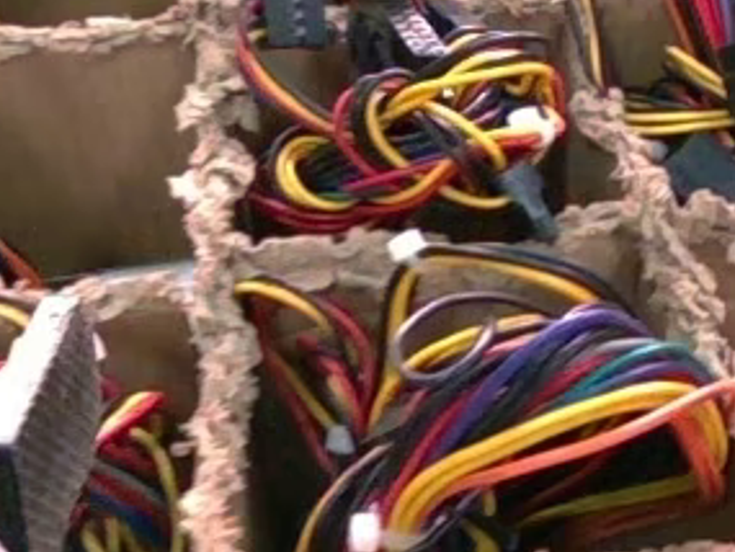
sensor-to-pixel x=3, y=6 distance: 35.5 cm
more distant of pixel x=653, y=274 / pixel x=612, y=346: pixel x=653, y=274
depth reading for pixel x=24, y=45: 28.4 cm
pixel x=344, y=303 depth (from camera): 22.4 cm
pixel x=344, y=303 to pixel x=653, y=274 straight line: 6.1 cm
